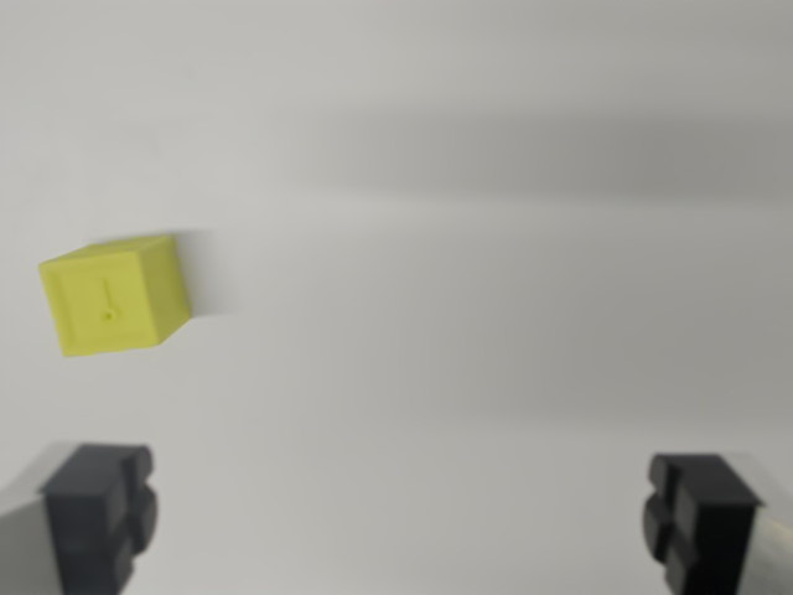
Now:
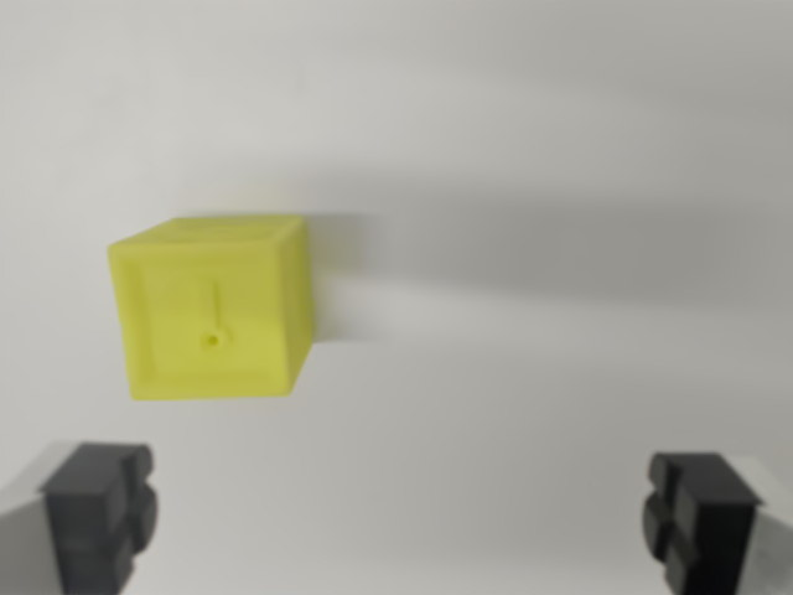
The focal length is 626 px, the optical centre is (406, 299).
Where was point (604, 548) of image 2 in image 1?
[413, 441]
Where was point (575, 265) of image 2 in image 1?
[356, 249]
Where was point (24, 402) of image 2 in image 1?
[6, 377]
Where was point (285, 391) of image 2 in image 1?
[156, 343]
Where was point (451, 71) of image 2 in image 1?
[252, 133]
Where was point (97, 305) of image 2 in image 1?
[46, 306]
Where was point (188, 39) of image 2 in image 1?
[83, 130]
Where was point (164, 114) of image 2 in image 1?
[74, 179]
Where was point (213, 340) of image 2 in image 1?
[108, 316]
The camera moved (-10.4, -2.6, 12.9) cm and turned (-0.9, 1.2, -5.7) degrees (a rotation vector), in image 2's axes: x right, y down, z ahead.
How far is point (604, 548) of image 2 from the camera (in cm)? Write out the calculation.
In image 1: (413, 441)
Lens distortion: small
Corrected for the turn = (413, 441) rotated by (0.9, -1.2, 5.7) degrees = (386, 430)
Parallax in x = 386 - 604 = -218 px
Pixels from centre = 386 - 406 = -20 px
Depth = (focal length × move right - pixels from centre × move ahead) / parallax = (626 × (-10.4) - (-20) × 12.9) / (-218) = (-6510.4 - (-258)) / (-218) = -6252.4 / (-218) = 28.7 cm
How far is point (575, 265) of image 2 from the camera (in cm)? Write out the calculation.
In image 1: (356, 249)
Lens distortion: small
Corrected for the turn = (356, 249) rotated by (0.9, -1.2, 5.7) degrees = (348, 234)
Parallax in x = 348 - 575 = -227 px
Pixels from centre = 348 - 406 = -58 px
Depth = (focal length × move right - pixels from centre × move ahead) / parallax = (626 × (-10.4) - (-58) × 12.9) / (-227) = (-6510.4 - (-748.2)) / (-227) = -5762.2 / (-227) = 25.4 cm
